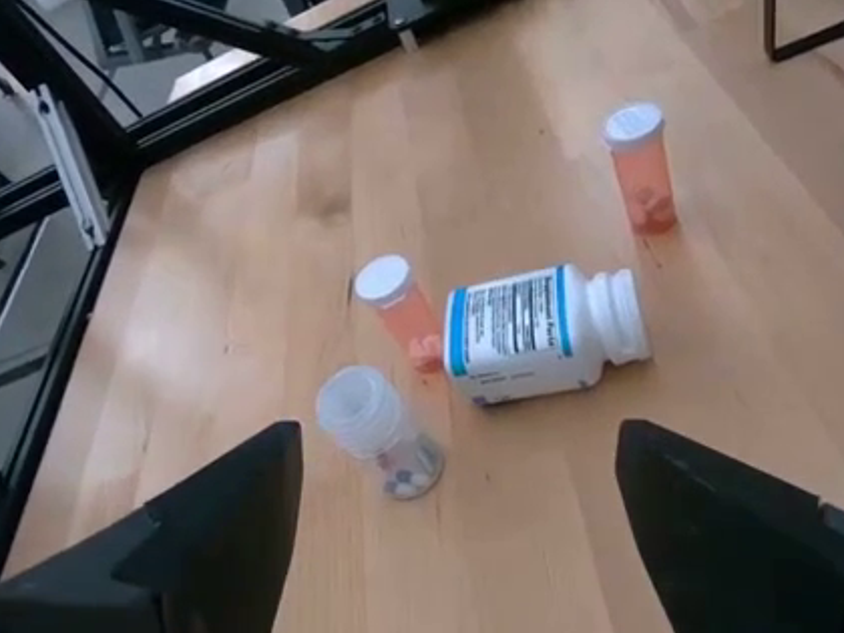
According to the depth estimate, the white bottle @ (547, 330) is 26.6 cm from the camera.
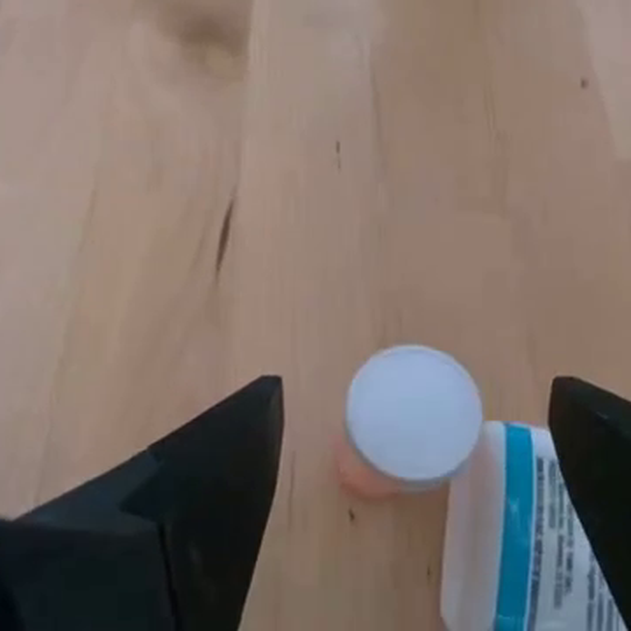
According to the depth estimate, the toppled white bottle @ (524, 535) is 12.1 cm from the camera.
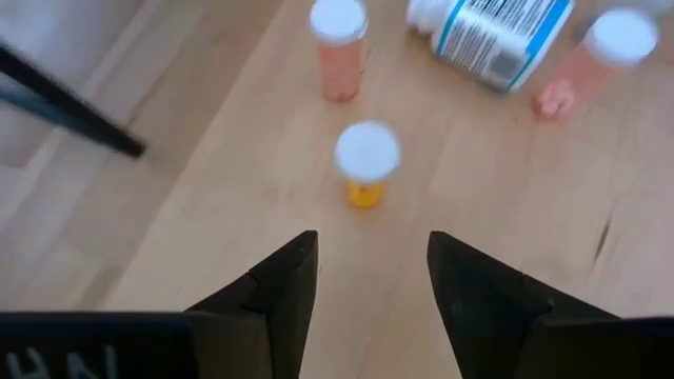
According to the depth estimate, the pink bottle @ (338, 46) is 16.3 cm from the camera.
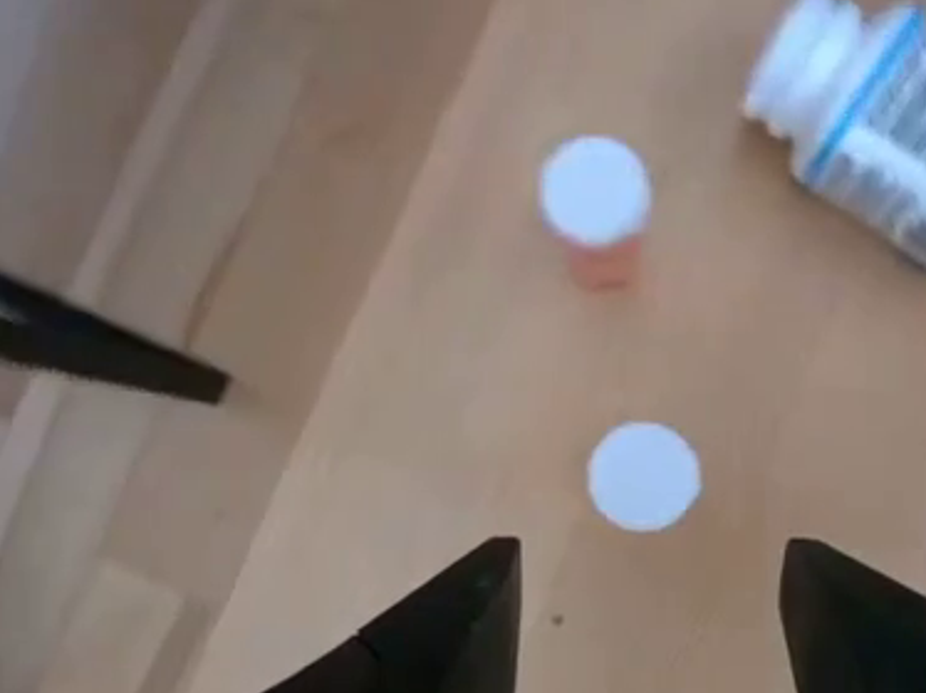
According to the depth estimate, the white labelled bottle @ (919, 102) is 21.3 cm from the camera.
